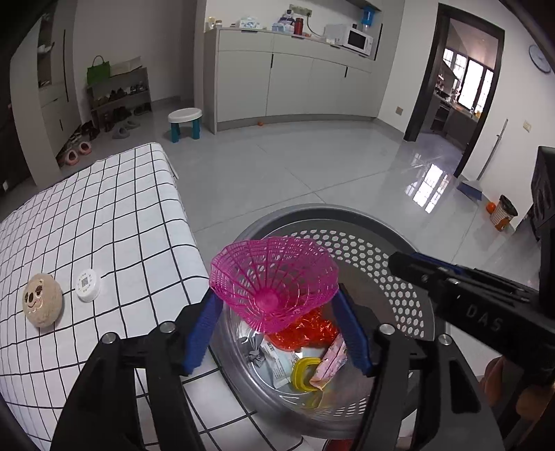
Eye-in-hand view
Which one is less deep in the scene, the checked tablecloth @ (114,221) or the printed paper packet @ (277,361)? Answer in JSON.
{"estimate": "checked tablecloth"}
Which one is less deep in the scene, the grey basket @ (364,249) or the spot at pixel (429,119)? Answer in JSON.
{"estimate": "grey basket @ (364,249)"}
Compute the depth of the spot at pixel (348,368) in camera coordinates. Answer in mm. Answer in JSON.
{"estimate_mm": 334}
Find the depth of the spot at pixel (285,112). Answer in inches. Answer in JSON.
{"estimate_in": 63.9}
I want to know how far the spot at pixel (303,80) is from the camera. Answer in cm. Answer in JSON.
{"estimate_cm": 144.5}
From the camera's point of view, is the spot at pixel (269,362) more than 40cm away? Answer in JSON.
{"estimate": false}
